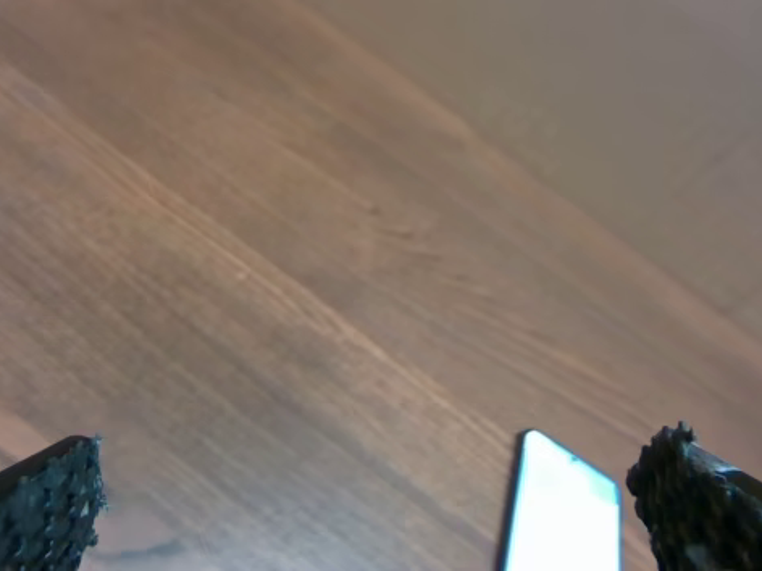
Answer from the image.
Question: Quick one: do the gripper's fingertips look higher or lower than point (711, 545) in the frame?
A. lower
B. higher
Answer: B

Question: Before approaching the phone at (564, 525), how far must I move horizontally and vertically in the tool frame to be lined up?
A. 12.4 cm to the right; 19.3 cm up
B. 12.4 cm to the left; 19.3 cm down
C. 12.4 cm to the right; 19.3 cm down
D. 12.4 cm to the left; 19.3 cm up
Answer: C

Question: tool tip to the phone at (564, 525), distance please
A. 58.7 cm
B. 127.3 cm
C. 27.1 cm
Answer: C

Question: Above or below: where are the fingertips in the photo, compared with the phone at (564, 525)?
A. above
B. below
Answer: A

